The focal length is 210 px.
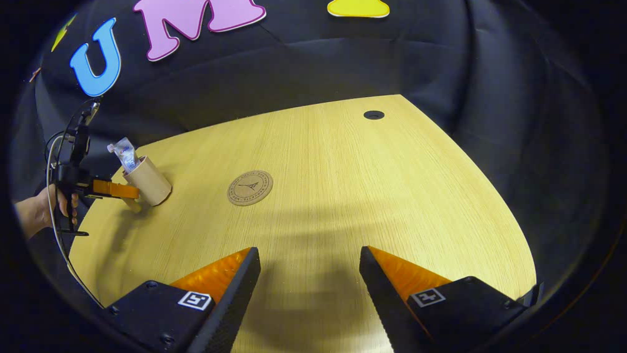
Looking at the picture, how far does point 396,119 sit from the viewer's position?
45.9 centimetres

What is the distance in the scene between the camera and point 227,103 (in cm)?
54.7

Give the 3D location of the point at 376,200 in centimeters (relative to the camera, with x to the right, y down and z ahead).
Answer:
(9.7, 4.2, 29.4)

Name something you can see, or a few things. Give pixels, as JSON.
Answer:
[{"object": "tube", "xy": [124, 154]}]

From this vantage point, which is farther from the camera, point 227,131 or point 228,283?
point 227,131

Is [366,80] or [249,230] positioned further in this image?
[366,80]

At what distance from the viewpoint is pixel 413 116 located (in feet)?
1.498

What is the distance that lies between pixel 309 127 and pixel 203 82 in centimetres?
35.7

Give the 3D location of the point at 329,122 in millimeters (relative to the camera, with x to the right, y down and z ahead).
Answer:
(43, -155, 497)

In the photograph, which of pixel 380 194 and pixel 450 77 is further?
pixel 450 77

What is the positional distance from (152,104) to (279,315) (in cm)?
75.3

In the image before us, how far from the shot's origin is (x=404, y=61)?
0.442 meters

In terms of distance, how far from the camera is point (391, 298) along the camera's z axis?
84mm

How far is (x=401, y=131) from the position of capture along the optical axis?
41.7cm

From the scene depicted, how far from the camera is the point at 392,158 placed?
1.169ft

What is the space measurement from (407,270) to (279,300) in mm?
171

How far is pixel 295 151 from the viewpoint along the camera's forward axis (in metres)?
0.431

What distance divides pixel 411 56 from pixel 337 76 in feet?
0.779
